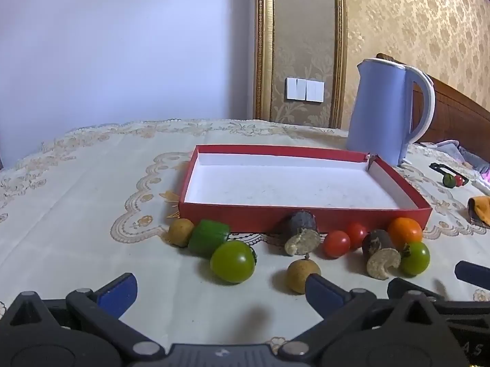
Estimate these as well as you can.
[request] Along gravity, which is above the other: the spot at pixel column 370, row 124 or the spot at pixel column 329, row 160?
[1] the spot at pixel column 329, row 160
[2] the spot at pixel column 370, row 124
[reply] 2
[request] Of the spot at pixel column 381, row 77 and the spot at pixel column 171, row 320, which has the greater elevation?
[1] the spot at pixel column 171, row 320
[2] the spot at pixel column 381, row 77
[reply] 2
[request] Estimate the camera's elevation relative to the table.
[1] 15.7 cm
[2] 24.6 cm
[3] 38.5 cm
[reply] 1
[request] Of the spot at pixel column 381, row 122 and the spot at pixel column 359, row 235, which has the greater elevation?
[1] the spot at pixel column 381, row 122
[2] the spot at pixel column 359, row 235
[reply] 1
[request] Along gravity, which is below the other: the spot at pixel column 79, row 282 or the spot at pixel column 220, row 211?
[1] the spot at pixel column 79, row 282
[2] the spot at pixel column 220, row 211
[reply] 1
